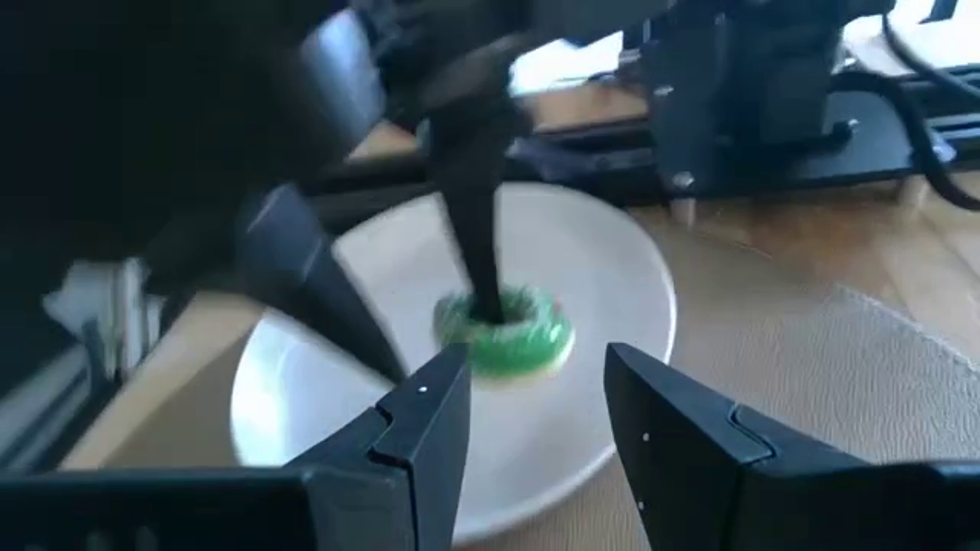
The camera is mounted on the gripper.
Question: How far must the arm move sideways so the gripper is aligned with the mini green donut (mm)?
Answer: Left by 4 millimetres

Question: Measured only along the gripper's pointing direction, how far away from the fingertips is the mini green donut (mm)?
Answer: Around 39 millimetres

